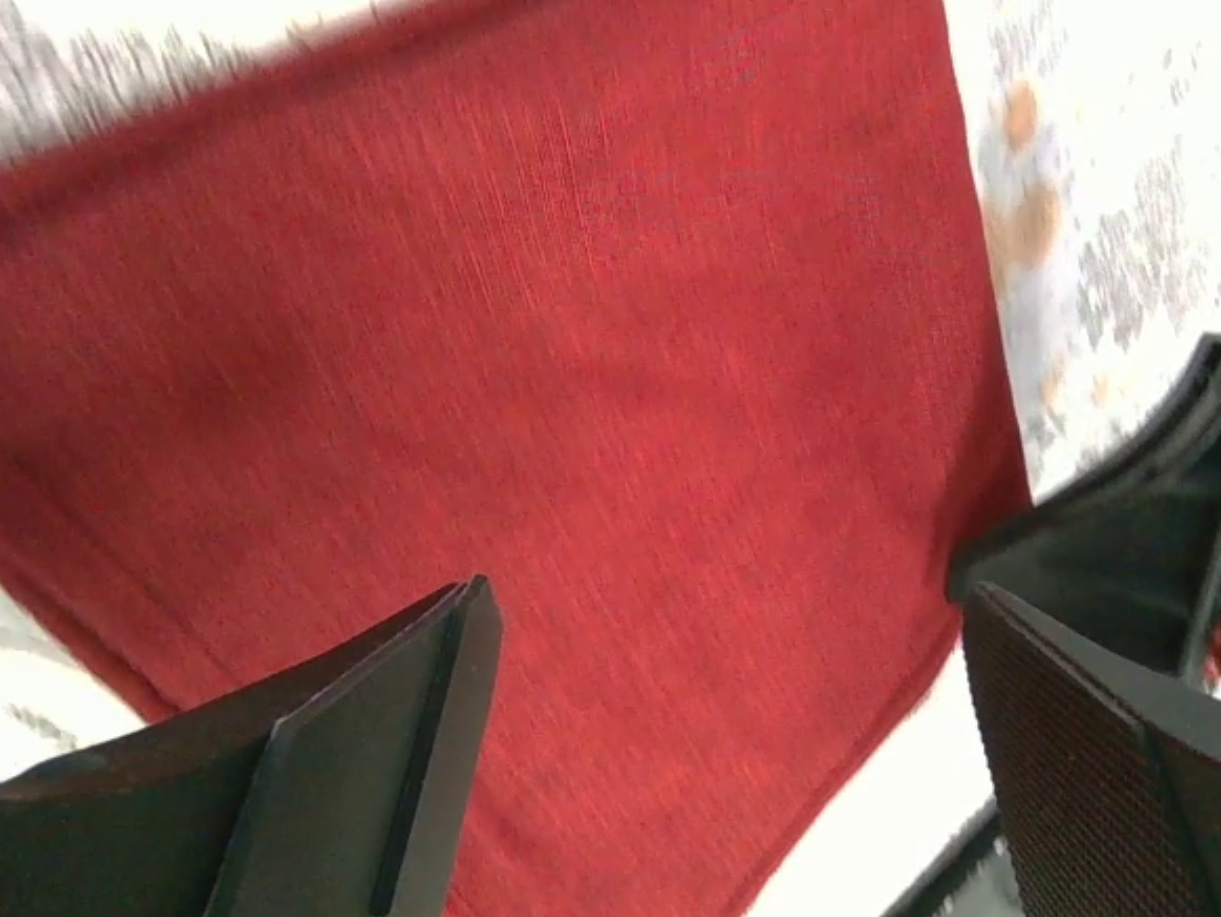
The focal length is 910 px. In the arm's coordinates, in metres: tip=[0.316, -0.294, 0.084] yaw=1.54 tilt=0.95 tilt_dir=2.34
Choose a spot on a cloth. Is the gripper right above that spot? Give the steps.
Cloth: at (229, 391)
Going straight down, the gripper lands at: (506, 509)
Offset right in the picture ≈ -0.051 m
Offset up in the picture ≈ 0.032 m
Picture right, in the arm's axes = (cos(yaw), sin(yaw)) = (cos(1.54), sin(1.54)) = (0.031, 1.000)
Picture up, in the arm's axes = (-sin(yaw), cos(yaw)) = (-1.000, 0.031)
Move = offset right × picture right + offset up × picture up = -0.051 × (0.031, 1.000) + 0.032 × (-1.000, 0.031) = (-0.034, -0.050) m
Target = tip + move = (0.316, -0.294) + (-0.034, -0.050) = (0.282, -0.344) m
Length of the move = √((-0.034)² + (-0.050)²) = 0.060 m
Lined up (within 0.02 m)? 0.060 ≥ 0.02, so no
